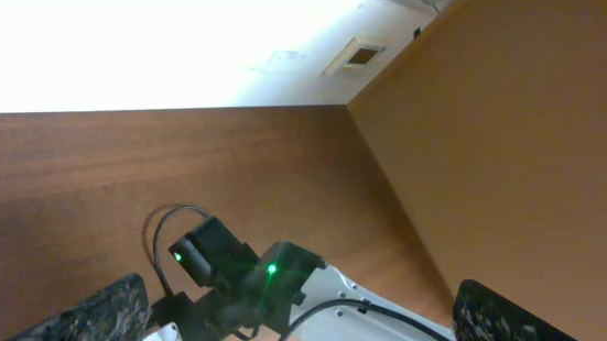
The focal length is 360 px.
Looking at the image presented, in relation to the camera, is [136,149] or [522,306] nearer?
[136,149]

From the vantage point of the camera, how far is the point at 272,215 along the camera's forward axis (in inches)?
29.83

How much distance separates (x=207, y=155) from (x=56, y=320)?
27.17 inches

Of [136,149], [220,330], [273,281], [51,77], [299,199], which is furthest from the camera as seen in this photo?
[299,199]

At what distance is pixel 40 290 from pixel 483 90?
3.105 ft

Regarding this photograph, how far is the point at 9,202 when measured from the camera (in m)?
0.504

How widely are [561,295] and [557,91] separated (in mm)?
459

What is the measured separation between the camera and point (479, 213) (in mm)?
901

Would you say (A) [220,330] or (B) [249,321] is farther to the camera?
(A) [220,330]

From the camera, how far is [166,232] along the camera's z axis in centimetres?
61.0

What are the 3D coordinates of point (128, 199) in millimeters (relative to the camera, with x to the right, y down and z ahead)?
(-293, 49, 601)

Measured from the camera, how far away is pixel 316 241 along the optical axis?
2.595ft

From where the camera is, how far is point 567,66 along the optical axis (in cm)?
74.2

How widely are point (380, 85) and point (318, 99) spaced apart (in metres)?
0.196

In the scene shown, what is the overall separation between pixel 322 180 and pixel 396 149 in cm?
28.5

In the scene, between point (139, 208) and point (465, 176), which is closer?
point (139, 208)

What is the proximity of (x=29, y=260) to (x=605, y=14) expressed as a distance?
1.080m

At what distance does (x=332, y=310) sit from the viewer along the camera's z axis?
0.313m

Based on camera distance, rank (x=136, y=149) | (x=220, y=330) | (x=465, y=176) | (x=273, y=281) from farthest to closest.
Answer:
(x=465, y=176)
(x=136, y=149)
(x=220, y=330)
(x=273, y=281)

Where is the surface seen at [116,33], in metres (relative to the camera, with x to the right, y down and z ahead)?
(-0.271, -0.199, 0.518)

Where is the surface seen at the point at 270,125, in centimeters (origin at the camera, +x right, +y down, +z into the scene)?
(-8.2, -11.1, 89.2)

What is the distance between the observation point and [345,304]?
31.4 centimetres

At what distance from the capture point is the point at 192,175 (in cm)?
69.5
